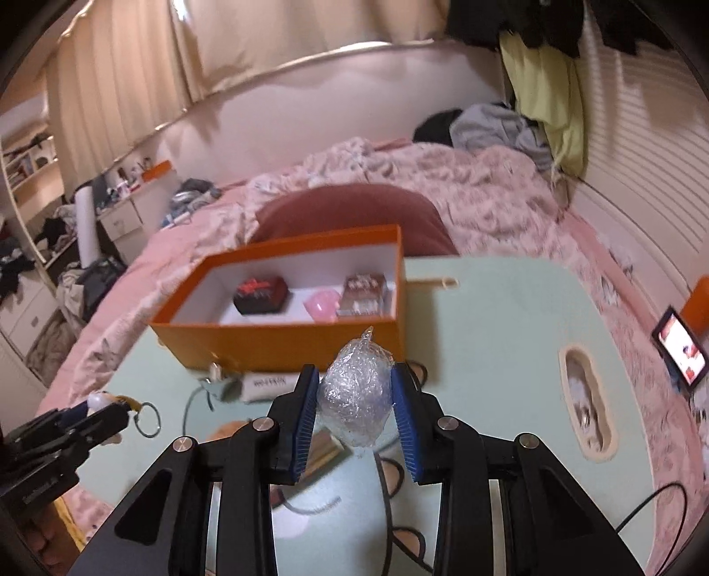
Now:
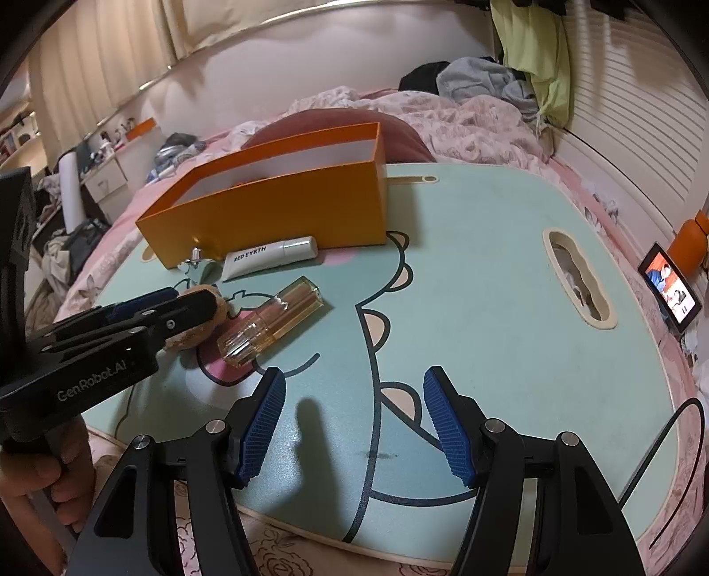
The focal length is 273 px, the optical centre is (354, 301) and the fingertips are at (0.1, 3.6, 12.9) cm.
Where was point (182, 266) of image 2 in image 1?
[201, 377]
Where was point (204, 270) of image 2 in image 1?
[224, 387]
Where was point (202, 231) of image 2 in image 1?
[220, 350]
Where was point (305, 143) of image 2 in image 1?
[322, 244]
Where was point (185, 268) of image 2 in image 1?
[204, 382]
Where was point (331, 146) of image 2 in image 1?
[350, 249]
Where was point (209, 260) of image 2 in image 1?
[228, 380]
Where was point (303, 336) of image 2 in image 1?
[324, 479]
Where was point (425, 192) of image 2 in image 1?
[445, 302]
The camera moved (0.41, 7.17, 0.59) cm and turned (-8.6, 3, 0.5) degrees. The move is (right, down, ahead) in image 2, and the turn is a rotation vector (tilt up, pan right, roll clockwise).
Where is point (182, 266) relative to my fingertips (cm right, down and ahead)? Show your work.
Same point in image 1: (201, 377)
Lens distortion: too large to triangulate
Depth by eye ≈ 21.6 cm
Right of the camera ≈ -15.9 cm
Down from the camera ≈ -3.2 cm
From the fingertips = (right, down, depth) − fingertips = (-15.9, -3.2, 21.6) − (0.1, 3.6, 12.9) = (-16.0, -6.8, 8.7) cm
Between the fingers? no
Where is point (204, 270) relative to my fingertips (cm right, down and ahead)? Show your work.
Same point in image 1: (224, 387)
Lens distortion: too large to triangulate
Depth by eye ≈ 21.3 cm
Right of the camera ≈ -13.1 cm
Down from the camera ≈ -2.7 cm
From the fingertips = (right, down, depth) − fingertips = (-13.1, -2.7, 21.3) − (0.1, 3.6, 12.9) = (-13.2, -6.3, 8.4) cm
Between the fingers? no
